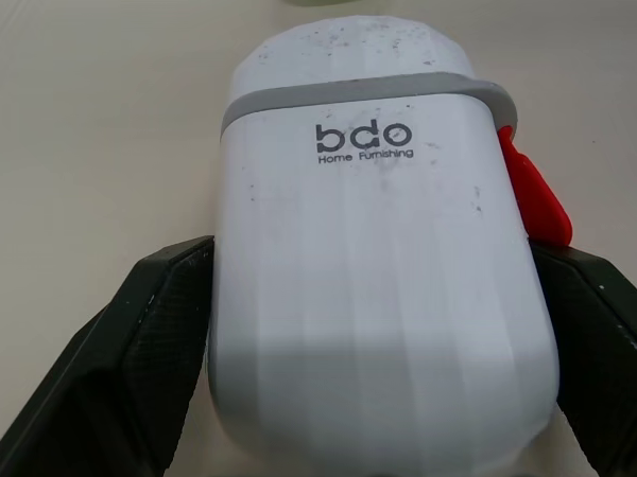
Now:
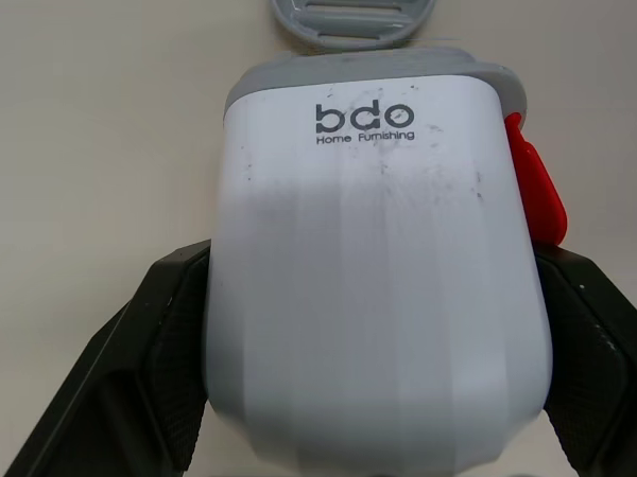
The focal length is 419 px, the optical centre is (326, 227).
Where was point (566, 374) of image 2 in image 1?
on the gripper
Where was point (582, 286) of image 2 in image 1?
on the gripper
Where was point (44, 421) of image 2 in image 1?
on the gripper
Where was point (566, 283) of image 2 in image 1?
on the gripper
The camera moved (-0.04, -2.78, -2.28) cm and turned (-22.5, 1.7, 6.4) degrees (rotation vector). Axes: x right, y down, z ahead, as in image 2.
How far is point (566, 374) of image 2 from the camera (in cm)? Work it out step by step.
In image 1: it moves with the camera, so can't triangulate
Estimated depth ≈ 6.9 cm
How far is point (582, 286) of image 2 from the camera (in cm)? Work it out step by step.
In image 1: it moves with the camera, so can't triangulate
Estimated depth ≈ 6.8 cm
